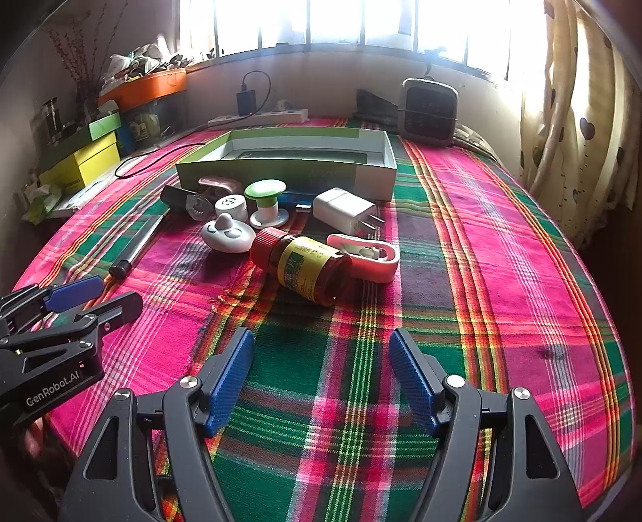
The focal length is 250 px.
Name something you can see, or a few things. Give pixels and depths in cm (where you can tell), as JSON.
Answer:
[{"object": "open green box", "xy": [289, 160], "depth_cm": 21.4}, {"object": "barred window", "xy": [321, 24]}, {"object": "red-capped bottle", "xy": [303, 266], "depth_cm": 12.5}, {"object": "power strip", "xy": [261, 117], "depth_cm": 50.2}, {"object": "plaid cloth", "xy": [501, 249], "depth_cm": 17.9}]

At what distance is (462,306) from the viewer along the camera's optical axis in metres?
0.14

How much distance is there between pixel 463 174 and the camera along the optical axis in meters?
0.30

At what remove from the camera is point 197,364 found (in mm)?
112

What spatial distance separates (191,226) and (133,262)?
64 mm

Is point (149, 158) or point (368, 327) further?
point (149, 158)

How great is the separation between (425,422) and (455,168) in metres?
0.38

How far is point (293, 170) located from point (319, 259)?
13.4 cm

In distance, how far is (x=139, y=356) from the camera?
11.1 cm

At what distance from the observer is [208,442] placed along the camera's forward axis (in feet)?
0.27

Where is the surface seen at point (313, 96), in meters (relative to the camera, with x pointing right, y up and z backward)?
(-0.017, 0.461, -0.542)

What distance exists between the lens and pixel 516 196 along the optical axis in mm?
271

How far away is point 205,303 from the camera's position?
141mm

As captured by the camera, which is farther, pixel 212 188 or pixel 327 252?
pixel 212 188

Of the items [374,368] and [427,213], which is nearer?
[374,368]

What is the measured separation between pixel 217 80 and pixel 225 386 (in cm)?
79.3

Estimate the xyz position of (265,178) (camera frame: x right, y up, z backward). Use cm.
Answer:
(-5.4, 9.0, -23.1)

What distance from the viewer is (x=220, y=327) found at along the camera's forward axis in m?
0.13
